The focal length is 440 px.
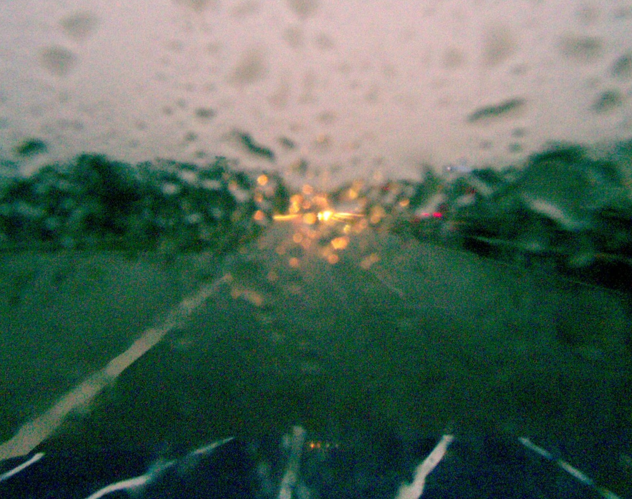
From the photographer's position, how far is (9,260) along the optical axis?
73.4 ft

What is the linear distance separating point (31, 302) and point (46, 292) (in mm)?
1339

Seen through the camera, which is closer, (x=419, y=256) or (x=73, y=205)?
(x=419, y=256)

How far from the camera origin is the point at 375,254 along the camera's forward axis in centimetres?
1668

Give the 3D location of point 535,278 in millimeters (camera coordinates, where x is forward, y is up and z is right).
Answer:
(10439, -630, 5096)

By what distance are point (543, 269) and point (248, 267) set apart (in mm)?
8226

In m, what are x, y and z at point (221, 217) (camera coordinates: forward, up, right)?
(78.92, 5.96, -17.24)

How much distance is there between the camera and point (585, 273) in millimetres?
9927

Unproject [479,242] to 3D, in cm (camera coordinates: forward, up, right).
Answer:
(1729, 31, 633)

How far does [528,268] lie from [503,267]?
710 mm

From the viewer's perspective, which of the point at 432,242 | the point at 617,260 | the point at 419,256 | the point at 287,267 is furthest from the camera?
the point at 432,242

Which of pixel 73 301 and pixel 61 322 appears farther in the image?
pixel 73 301

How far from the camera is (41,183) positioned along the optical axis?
2826 inches

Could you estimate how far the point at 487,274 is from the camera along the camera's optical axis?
11.2 m

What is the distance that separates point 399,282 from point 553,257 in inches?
237

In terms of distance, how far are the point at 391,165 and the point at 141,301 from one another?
7208 mm

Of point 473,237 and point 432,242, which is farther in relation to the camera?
point 432,242

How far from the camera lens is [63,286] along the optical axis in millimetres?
12403

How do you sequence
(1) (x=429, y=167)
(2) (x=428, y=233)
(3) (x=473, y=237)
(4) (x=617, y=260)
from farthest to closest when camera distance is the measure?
(2) (x=428, y=233) > (3) (x=473, y=237) > (4) (x=617, y=260) > (1) (x=429, y=167)

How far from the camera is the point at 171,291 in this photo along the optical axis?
10.2m

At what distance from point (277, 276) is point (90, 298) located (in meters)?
4.44

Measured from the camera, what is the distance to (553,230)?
11.6 metres

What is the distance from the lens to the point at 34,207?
253 ft
